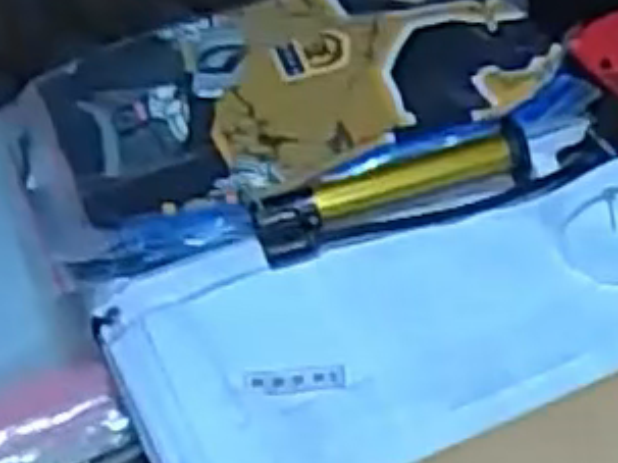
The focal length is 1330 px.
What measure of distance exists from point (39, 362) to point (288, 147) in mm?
231

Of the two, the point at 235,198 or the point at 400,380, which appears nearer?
the point at 400,380

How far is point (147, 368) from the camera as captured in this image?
32.45 inches

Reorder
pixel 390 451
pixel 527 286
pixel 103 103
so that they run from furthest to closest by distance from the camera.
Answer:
pixel 103 103 > pixel 527 286 > pixel 390 451

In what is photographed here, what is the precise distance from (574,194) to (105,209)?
0.32 metres

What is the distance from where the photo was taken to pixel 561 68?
0.94 meters

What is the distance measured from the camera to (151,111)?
3.259ft

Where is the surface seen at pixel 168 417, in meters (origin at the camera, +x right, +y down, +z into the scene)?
(-0.083, 0.110, 0.789)

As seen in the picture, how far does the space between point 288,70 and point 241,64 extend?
3.6 centimetres

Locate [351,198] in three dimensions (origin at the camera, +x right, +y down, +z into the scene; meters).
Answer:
(0.028, -0.021, 0.876)

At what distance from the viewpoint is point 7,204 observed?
41.59 inches

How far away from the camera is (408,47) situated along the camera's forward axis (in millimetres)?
1015

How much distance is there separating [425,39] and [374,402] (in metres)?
0.35

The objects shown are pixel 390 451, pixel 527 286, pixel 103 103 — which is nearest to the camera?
pixel 390 451

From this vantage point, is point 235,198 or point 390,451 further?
point 235,198

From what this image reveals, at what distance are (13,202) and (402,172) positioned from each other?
0.33m

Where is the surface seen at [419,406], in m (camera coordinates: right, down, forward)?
(0.064, 0.102, 0.768)

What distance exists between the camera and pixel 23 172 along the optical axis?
1041mm

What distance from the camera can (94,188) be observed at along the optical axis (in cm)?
94.5

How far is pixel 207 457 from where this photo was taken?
753mm

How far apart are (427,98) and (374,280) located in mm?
185

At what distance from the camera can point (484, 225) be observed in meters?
0.88

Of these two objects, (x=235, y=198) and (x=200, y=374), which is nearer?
(x=200, y=374)
